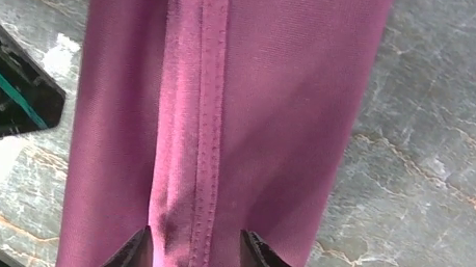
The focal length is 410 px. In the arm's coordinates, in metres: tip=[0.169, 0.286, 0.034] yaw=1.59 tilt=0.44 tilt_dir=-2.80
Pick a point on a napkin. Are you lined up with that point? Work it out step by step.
Napkin: at (255, 88)
Going straight down, the gripper lands at: (195, 239)
Gap right in the image ≈ 0.019 m
Gap up in the image ≈ 0.055 m
Image right, in the arm's axes = (cos(yaw), sin(yaw)) = (cos(1.59), sin(1.59)) = (-0.019, 1.000)
Image up, in the arm's axes = (-sin(yaw), cos(yaw)) = (-1.000, -0.019)
Move = gap right × image right + gap up × image up = 0.019 × (-0.019, 1.000) + 0.055 × (-1.000, -0.019) = (-0.055, 0.018) m
New position = tip + move = (0.169, 0.286) + (-0.055, 0.018) = (0.114, 0.304) m
Distance to move = √((-0.055)² + 0.018²) = 0.058 m
Lined up (within 0.02 m)? 0.058 ≥ 0.02, so no
